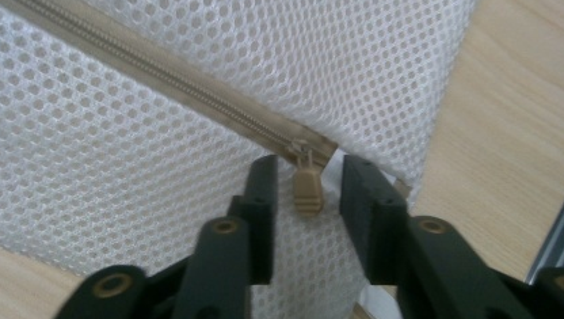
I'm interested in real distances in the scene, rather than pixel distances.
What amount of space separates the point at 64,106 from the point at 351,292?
0.423ft

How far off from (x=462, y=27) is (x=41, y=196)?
18.7 centimetres

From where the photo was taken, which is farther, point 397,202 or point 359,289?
point 359,289

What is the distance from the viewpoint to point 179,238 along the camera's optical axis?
0.099 metres

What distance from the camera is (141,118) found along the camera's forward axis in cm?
9.5

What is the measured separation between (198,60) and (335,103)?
0.047 m

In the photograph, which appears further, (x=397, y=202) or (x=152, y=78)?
(x=152, y=78)

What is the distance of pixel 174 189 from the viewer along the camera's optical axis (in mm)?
99

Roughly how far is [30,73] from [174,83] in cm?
6.6

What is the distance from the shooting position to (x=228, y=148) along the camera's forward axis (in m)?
0.099

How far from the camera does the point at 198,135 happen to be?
0.097 meters

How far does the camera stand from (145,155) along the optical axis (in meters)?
0.103

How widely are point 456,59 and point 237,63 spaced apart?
0.096m

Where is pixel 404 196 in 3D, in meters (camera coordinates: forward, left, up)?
(0.106, -0.044, -0.013)

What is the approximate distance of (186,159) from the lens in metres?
0.098

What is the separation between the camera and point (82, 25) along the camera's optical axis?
0.118m

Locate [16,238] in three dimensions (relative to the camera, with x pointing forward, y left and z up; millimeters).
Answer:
(114, 103, -31)

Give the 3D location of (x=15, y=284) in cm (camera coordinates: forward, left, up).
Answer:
(11.4, 10.3, -4.8)

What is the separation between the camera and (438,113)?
0.125 metres

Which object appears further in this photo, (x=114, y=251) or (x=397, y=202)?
(x=114, y=251)
